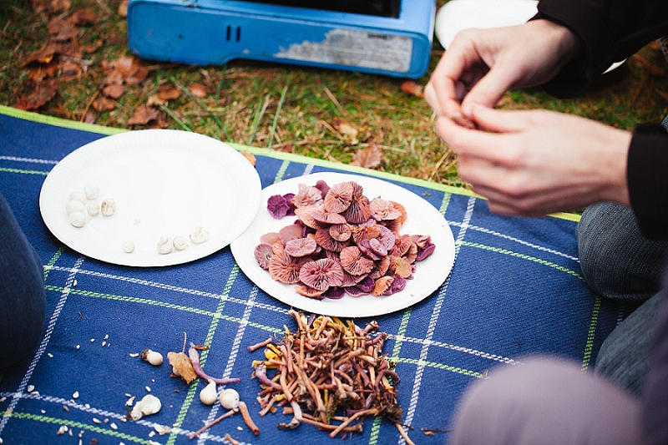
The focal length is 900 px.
How wide does the pile of mushroom stem at column 328, row 374 measure? (in metres) 0.129m.
longest dimension the white paper plate at column 153, row 194
(in metres) 0.234m.
The stove label sticker, length end to end? (in metres) 0.178m.
Could you estimate how far the white paper plate at column 153, row 194 is from the camera? (in metres) 0.948m.
Need the pile of purple mushroom at column 341, row 242's length. (in metres) 0.165m.
